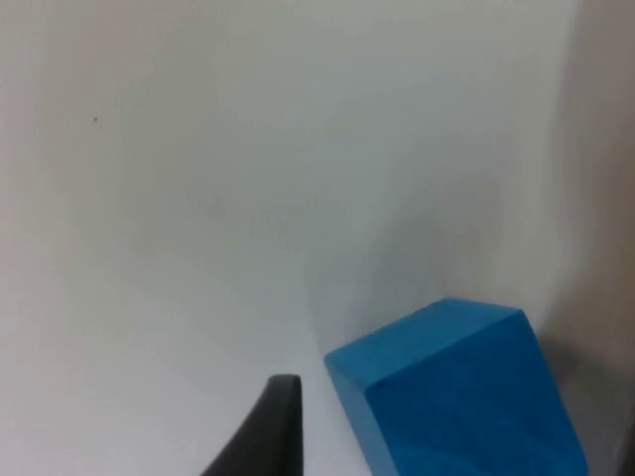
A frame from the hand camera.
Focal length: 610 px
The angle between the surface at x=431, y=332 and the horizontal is 88°.
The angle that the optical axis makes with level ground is 79°.
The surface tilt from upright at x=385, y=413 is 88°.
